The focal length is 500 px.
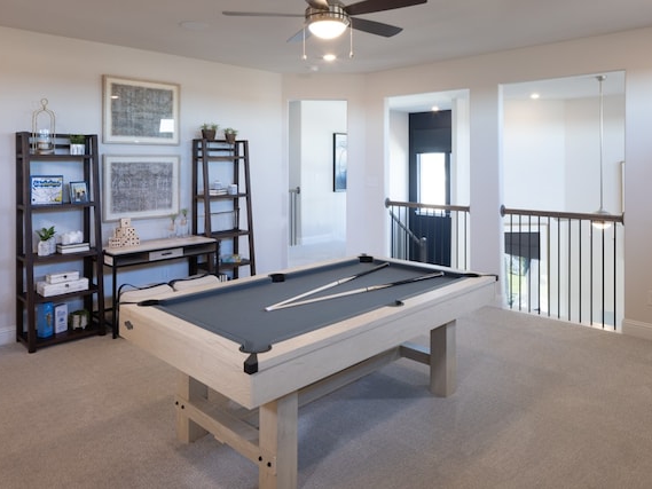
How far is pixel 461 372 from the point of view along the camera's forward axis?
139 inches

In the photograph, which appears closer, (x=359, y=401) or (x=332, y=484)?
(x=332, y=484)

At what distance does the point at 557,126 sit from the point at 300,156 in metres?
4.22

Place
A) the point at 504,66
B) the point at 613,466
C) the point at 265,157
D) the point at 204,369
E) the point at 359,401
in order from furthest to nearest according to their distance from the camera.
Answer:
1. the point at 265,157
2. the point at 504,66
3. the point at 359,401
4. the point at 613,466
5. the point at 204,369

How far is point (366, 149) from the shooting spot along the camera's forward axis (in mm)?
6307

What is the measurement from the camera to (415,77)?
5734 mm

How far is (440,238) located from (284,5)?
674 cm

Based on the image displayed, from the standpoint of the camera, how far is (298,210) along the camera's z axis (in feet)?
29.6

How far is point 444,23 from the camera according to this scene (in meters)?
4.03

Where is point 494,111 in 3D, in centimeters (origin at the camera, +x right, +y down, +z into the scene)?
(173, -136, 515)

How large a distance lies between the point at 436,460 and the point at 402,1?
2.33 meters

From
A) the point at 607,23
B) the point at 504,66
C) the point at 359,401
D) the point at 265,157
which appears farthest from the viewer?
the point at 265,157

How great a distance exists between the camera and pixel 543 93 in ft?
23.5

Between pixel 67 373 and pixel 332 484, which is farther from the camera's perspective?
pixel 67 373

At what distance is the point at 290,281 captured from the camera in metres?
3.23

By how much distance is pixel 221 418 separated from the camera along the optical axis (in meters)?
2.43

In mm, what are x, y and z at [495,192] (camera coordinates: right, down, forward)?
(1762, -536, 5220)

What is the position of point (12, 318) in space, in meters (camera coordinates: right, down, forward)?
(-2.67, 0.63, 4.32)

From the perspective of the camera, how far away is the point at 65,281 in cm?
423

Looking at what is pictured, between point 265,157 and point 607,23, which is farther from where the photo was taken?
point 265,157

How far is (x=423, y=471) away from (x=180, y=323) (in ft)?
4.38

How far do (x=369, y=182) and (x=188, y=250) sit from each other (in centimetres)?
251

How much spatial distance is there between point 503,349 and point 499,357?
8.0 inches
